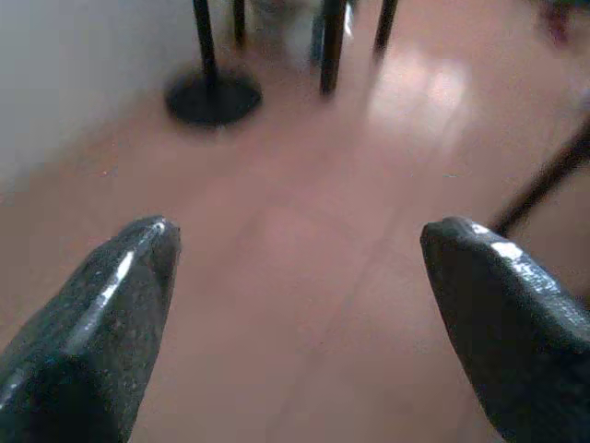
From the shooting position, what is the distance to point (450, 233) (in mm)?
88

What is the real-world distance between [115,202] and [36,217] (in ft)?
0.65

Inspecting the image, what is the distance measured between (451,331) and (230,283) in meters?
0.80

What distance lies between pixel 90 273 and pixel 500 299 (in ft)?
0.25

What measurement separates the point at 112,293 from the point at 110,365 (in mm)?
12

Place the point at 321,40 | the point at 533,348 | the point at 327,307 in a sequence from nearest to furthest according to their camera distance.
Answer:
1. the point at 533,348
2. the point at 327,307
3. the point at 321,40

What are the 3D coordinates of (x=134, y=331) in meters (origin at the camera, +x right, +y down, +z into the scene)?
(-0.031, 0.022, 0.070)

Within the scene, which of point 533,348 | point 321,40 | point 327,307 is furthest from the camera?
point 321,40

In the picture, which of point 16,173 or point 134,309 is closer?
point 134,309

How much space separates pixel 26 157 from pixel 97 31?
14.06 inches

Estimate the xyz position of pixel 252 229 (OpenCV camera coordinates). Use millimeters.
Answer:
(-108, 35, 914)

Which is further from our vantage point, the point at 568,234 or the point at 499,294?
the point at 568,234

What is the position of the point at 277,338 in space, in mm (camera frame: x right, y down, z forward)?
(-39, 266, 802)

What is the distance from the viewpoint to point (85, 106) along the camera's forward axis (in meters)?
0.98

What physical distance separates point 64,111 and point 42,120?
0.06 m

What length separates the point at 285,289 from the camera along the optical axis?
84.8cm

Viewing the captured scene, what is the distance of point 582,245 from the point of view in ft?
2.79

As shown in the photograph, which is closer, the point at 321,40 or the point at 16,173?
the point at 16,173

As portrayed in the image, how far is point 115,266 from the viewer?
2.76 inches

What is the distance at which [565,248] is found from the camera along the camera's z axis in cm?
84.5

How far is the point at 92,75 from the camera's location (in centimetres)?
95.6

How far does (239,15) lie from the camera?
4.157ft

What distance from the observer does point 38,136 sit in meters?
0.92
